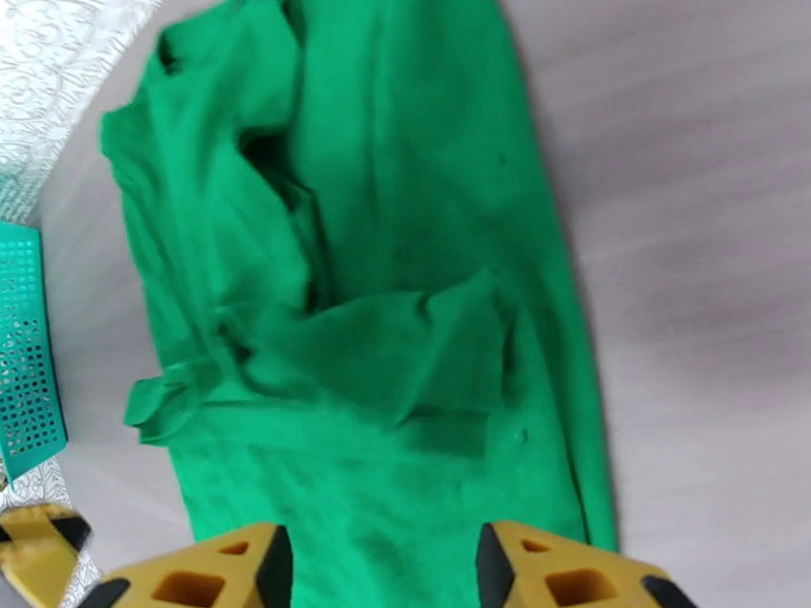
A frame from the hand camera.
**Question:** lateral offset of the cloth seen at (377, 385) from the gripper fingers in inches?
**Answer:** 0.3 left

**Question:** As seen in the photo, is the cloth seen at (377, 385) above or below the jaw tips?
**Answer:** above

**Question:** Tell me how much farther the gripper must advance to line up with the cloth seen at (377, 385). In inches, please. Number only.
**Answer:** 2.2

